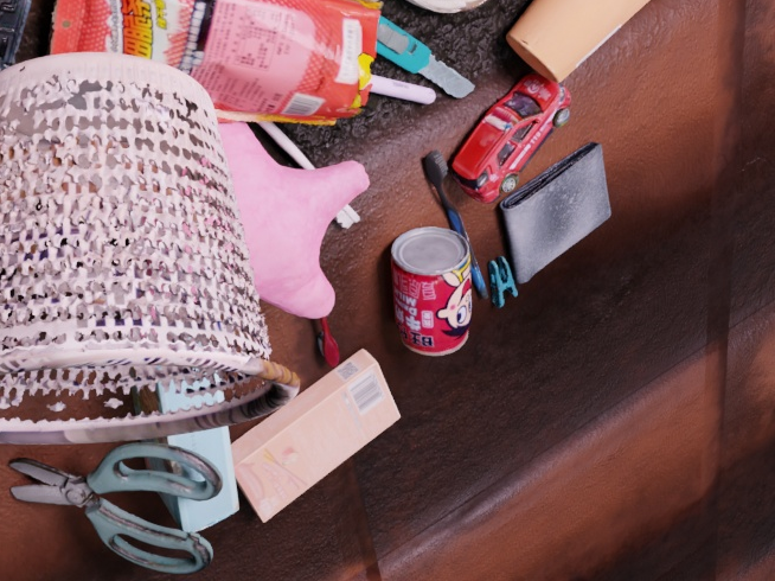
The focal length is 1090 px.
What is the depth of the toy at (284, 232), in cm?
77.6
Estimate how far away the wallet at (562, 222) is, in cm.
101.1
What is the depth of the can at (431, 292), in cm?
93.0
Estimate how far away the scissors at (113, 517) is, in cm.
82.4
